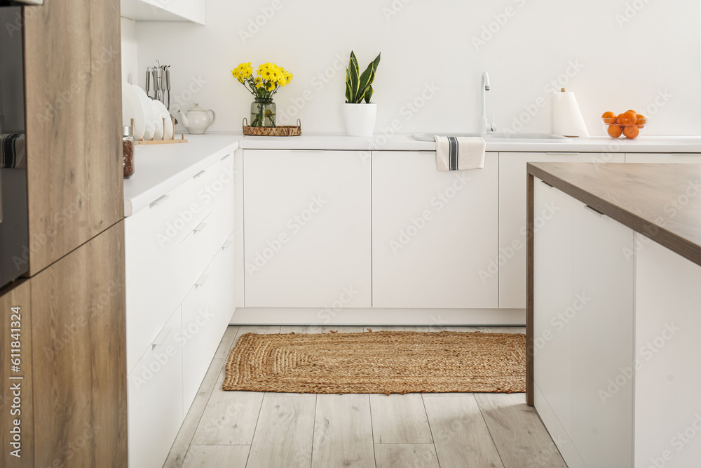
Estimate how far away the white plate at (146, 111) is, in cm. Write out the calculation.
Edge pixels: (141, 88), (145, 139)
Physical span ≈ 21.7 cm
Apparent span = √((145 − 141)² + (139 − 88)²) = 51 px
Focal length ≈ 680 px
Distance = focal length × physical span ÷ apparent span = 680 × 21.7 ÷ 51 = 289.3 cm
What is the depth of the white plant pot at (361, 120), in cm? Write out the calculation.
Edge pixels: (342, 116), (376, 116)
Physical span ≈ 17.3 cm
Apparent span = 376 − 342 = 34 px
Distance = focal length × physical span ÷ apparent span = 680 × 17.3 ÷ 34 = 346.0 cm
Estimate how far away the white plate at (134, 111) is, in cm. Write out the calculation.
Edge pixels: (133, 85), (135, 141)
Physical span ≈ 22.0 cm
Apparent span = √((135 − 133)² + (141 − 85)²) = 56 px
Distance = focal length × physical span ÷ apparent span = 680 × 22.0 ÷ 56 = 267.1 cm
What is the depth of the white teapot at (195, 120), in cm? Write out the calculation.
Edge pixels: (180, 118), (215, 118)
Physical span ≈ 17.9 cm
Apparent span = 215 − 180 = 35 px
Distance = focal length × physical span ÷ apparent span = 680 × 17.9 ÷ 35 = 347.8 cm
